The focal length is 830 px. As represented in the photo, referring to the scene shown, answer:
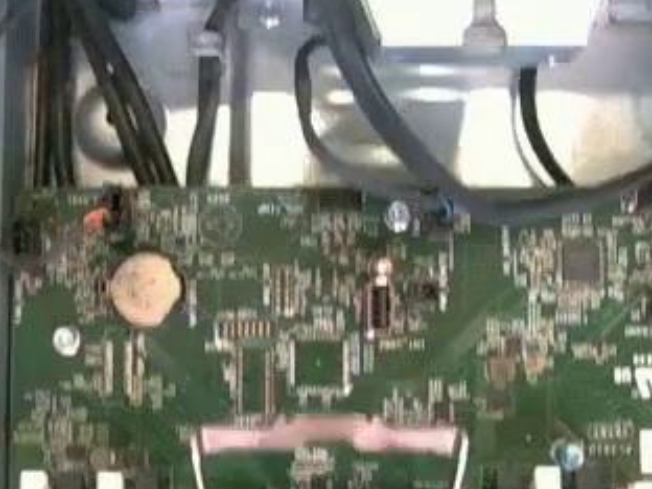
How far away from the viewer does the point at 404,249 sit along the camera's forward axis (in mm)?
238

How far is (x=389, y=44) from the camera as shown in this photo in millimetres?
162

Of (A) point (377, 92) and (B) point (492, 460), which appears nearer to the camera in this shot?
(A) point (377, 92)

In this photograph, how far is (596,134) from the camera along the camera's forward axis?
0.257 m

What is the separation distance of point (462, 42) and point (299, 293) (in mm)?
96

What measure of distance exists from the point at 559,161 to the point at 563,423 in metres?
0.078

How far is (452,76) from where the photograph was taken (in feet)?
0.851

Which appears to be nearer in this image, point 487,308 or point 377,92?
point 377,92

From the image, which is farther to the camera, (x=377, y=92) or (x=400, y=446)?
(x=400, y=446)

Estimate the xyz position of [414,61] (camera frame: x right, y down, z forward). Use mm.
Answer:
(17, -36, 170)

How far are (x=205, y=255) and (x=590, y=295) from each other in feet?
0.358

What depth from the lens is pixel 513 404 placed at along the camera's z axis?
0.232 metres

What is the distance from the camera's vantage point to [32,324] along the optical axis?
0.233 metres

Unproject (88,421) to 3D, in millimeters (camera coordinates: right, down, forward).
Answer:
(-67, 50, 229)

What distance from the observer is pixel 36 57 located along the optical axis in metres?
0.257

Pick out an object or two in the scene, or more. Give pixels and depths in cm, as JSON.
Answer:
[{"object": "cpu cover", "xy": [329, 437], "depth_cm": 22.8}]

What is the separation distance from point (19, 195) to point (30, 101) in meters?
0.035

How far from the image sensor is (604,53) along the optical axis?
262mm
